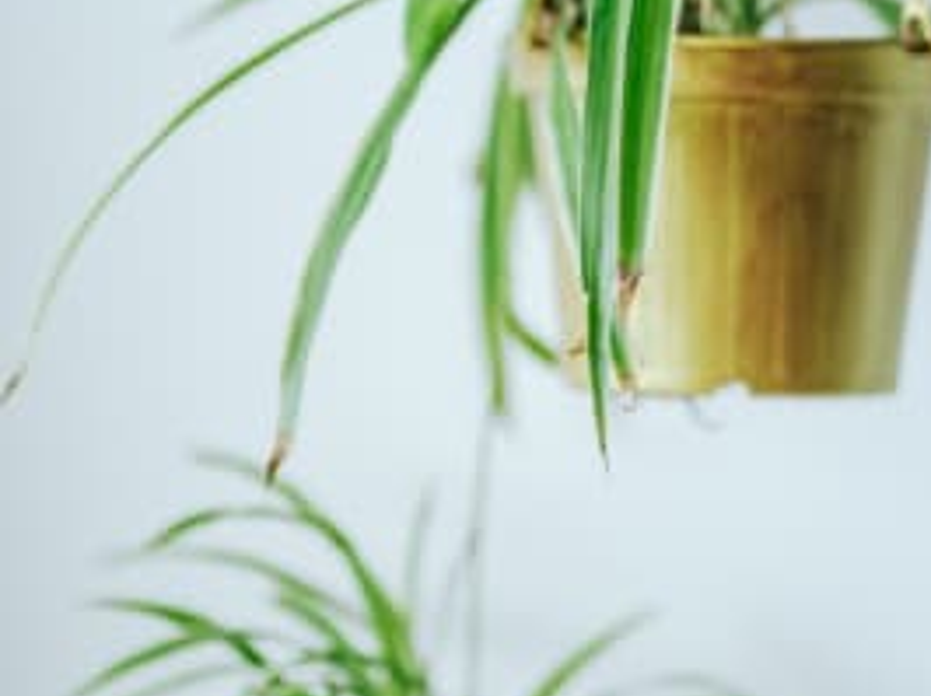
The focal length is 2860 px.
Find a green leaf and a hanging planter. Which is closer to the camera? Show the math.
Green leaf: at (600, 159), depth ≈ 89.3 cm
Hanging planter: at (771, 215), depth ≈ 99.9 cm
Compare the depths: 89.3 < 99.9
Answer: green leaf
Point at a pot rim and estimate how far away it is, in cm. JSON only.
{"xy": [792, 68], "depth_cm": 98.0}
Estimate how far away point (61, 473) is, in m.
1.212
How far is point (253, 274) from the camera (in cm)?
121.0
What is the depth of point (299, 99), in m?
1.207
